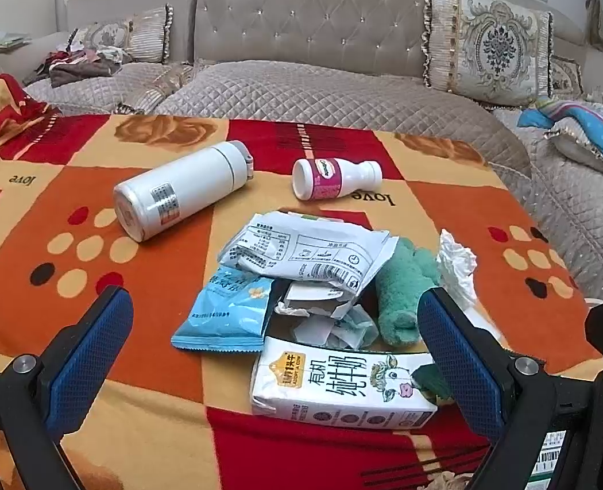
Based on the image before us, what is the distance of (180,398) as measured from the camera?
0.710 feet

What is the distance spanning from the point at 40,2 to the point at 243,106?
1.61m

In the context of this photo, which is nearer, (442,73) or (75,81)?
(75,81)

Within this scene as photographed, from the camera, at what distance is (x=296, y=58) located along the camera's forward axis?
1.44 meters

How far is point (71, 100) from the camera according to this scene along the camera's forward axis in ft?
3.35

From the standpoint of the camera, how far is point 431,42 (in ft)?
4.26

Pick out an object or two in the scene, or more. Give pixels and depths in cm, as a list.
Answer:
- white milk carton (338, 387): 20.7 cm
- crumpled white packet (309, 252): 25.3 cm
- quilted sofa (338, 97): 111.8 cm
- pink-labelled bottle (332, 177): 40.6 cm
- blue snack wrapper (223, 315): 23.1 cm
- white flask (177, 189): 33.9 cm

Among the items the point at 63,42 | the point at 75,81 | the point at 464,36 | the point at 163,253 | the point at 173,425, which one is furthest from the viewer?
the point at 63,42

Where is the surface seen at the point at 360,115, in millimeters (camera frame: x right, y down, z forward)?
(196, -414, 1079)

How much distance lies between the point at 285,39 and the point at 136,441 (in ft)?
5.25

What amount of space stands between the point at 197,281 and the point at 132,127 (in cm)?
41.1

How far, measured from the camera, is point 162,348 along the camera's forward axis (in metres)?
0.26

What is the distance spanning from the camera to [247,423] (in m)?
0.21

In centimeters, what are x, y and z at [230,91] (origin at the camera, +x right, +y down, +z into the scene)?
(-23.7, -51.7, 109.7)

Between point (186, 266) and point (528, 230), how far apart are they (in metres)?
0.44

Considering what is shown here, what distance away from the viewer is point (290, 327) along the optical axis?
0.873 ft

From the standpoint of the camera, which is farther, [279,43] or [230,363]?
[279,43]

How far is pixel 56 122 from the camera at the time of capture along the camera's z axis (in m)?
0.55
